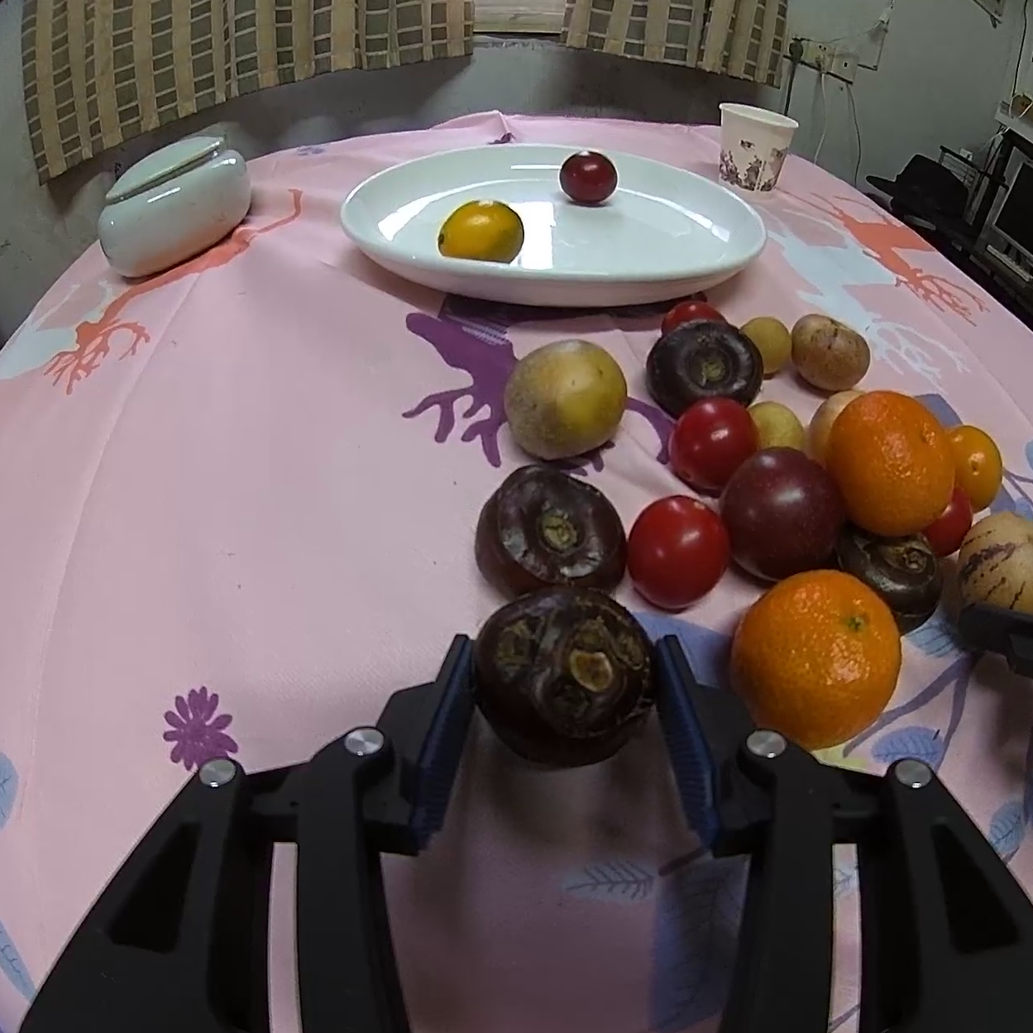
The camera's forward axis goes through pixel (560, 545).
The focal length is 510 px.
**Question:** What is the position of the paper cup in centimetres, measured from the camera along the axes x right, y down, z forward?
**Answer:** [16.2, -32.0, 32.1]

